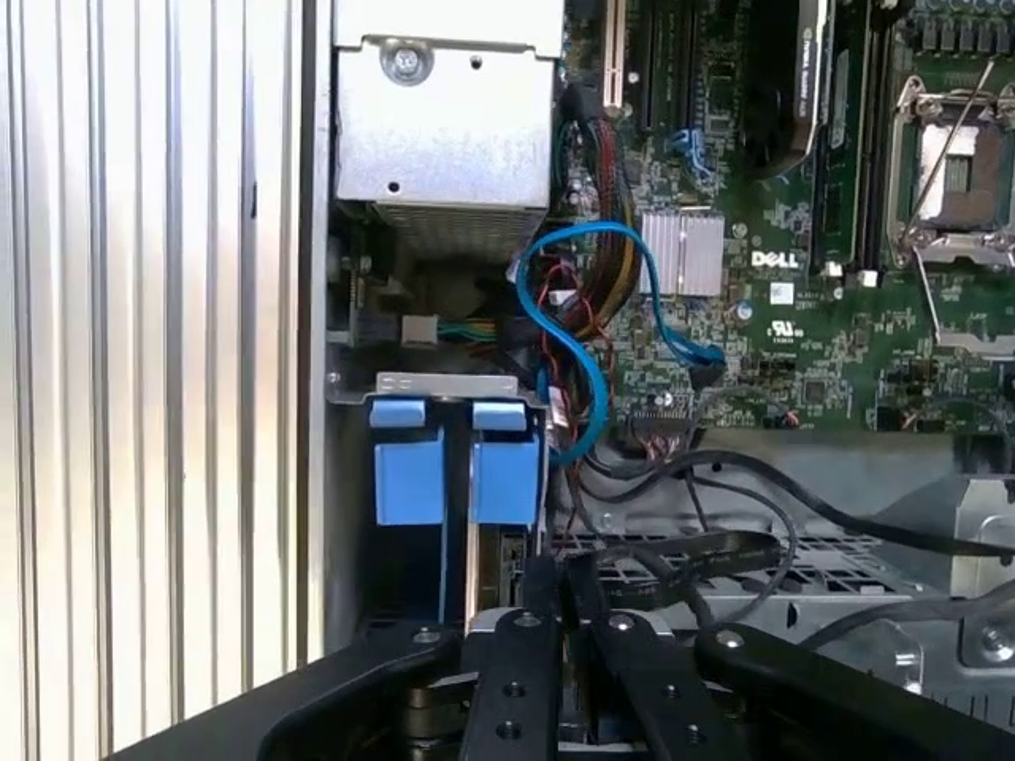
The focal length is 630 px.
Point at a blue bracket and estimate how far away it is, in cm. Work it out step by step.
Location: (505, 466)
Edges: (505, 523), (507, 403)
Span in pixels = sqrt((507 - 505)^2 + (523 - 403)^2) = 120 px
Actual span ≈ 3.9 cm
Depth = focal length * actual span / span in pixels = 630 * 3.9 / 120 = 20.5 cm
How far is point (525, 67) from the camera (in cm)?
18.1
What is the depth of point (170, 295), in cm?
33.5
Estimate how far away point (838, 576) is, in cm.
29.3
